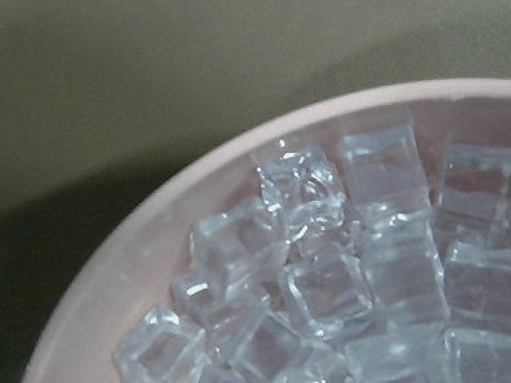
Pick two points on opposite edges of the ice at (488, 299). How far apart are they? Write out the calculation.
Physical size ≈ 2.2 cm
Opposite edges: (488, 250), (488, 329)
Apparent size = 329 - 250 = 79 px
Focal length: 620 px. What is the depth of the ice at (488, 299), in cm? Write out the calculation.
Depth = focal length * physical size / apparent size = 620 * 2.2 / 79 = 17.3 cm
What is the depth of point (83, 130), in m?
0.22
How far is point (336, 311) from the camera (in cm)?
17.9
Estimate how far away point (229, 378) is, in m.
0.18
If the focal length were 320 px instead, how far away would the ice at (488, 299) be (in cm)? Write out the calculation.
Depth = focal length * physical size / apparent size = 320 * 2.2 / 79 = 8.9 cm
